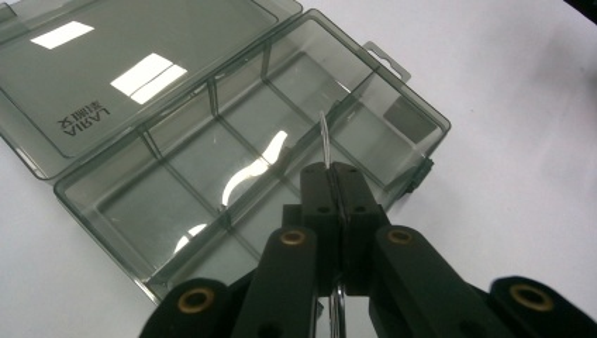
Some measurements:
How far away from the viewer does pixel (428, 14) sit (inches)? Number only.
11.9
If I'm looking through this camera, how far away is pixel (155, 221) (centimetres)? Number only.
18.6
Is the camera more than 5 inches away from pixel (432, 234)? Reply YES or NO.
YES
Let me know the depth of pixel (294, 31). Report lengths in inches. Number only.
9.6
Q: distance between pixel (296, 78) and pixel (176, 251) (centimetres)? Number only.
15.3
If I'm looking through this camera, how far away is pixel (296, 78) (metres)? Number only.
0.243
